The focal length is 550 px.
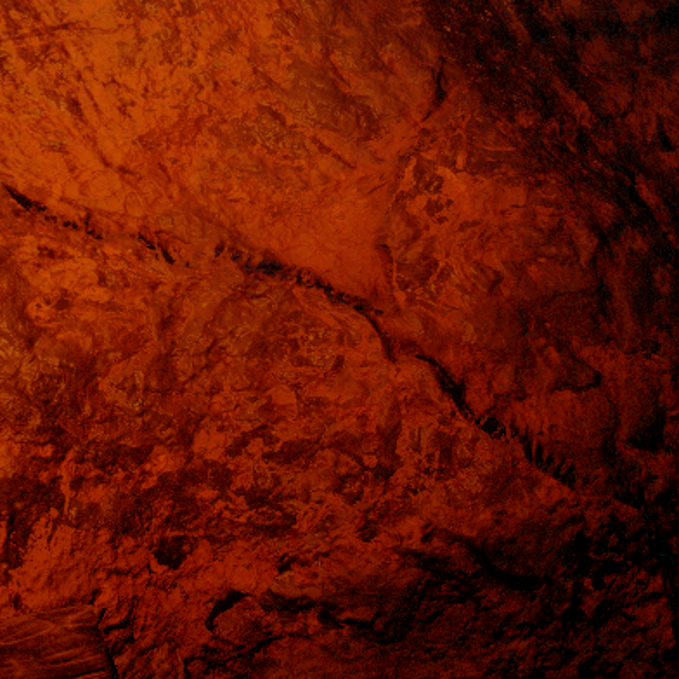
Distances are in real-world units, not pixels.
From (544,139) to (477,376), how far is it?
3.99ft

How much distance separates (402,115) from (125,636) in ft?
6.92

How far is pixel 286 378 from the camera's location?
1793 millimetres

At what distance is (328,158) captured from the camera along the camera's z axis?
7.38 feet

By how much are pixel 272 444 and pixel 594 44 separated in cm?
242

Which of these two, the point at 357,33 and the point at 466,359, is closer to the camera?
the point at 466,359

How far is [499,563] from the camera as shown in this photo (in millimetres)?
1702

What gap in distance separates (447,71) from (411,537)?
1913 mm

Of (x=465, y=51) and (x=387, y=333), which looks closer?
(x=387, y=333)

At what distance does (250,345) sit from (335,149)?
96 cm

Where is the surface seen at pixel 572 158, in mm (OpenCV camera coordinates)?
(958, -756, 2406)

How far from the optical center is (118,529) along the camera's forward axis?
4.97 feet

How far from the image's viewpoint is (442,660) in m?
1.68

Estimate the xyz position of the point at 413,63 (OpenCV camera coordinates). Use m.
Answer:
(0.31, -1.19, 2.42)

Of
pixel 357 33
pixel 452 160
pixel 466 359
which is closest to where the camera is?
pixel 466 359

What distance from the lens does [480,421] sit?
5.72 feet

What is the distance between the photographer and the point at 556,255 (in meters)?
2.14

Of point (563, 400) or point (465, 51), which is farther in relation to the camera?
point (465, 51)

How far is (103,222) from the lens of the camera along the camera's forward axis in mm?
1864

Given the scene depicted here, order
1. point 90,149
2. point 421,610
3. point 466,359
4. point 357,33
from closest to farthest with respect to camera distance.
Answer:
1. point 421,610
2. point 466,359
3. point 90,149
4. point 357,33

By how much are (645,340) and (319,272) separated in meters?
1.19

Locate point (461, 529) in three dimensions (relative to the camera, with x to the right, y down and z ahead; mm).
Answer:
(354, 562, 1693)

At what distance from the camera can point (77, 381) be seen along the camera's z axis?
1.57 m
